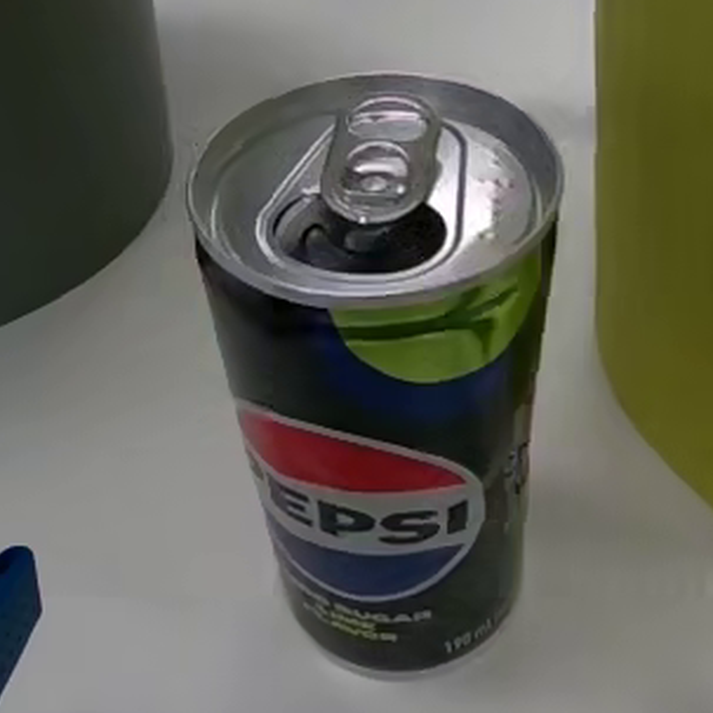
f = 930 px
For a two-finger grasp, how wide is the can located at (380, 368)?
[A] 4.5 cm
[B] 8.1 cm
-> A
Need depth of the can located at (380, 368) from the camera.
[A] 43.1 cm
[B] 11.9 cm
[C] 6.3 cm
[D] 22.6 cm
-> B
